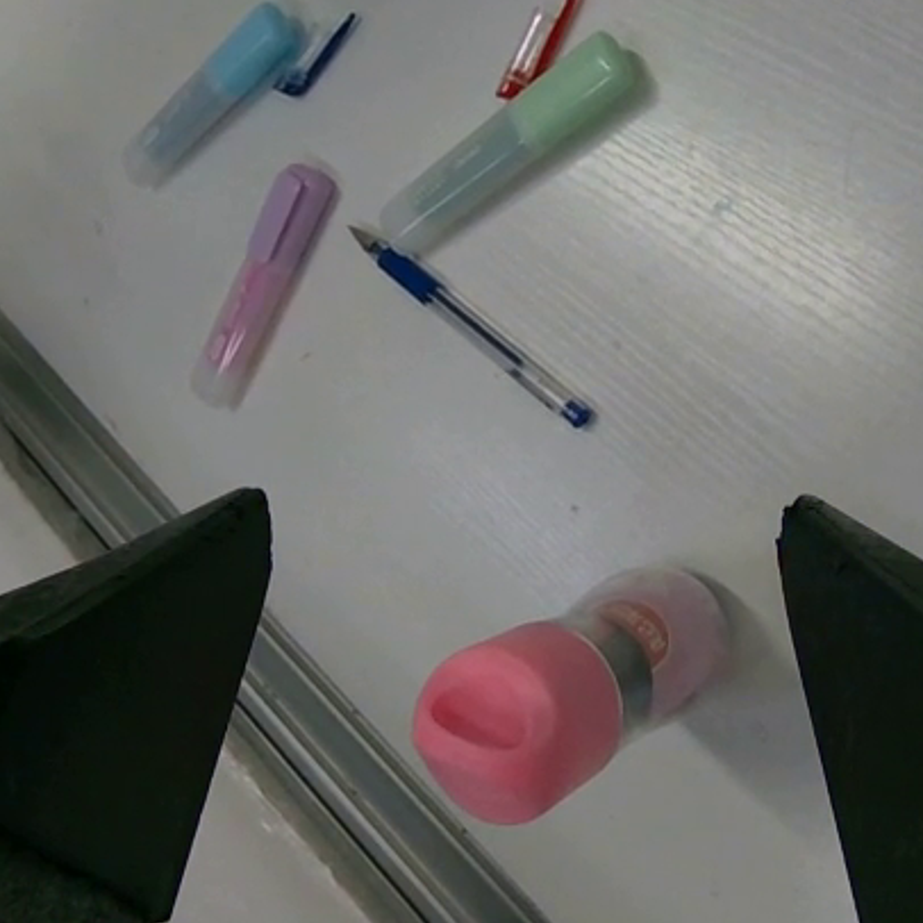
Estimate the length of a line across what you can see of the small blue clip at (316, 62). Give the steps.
Actual size ≈ 4.4 cm
Edges: (285, 92), (356, 26)
Size in pixels = √((356 - 285)² + (92 - 26)²) = 97 px
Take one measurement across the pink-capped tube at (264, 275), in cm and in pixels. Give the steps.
Actual size ≈ 12.0 cm
Edges: (207, 400), (314, 169)
Size in pixels = √((314 - 207)² + (400 - 169)²) = 255 px
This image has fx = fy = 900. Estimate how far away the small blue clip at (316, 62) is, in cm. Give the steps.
Distance = focal length · actual size / size in pixels = 900 · 4.4 / 97 = 40.8 cm
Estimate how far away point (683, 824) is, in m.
0.31
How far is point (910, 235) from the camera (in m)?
0.28
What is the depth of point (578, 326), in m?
0.33
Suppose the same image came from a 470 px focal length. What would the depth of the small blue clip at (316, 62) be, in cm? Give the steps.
Distance = focal length · actual size / size in pixels = 470 · 4.4 / 97 = 21.3 cm
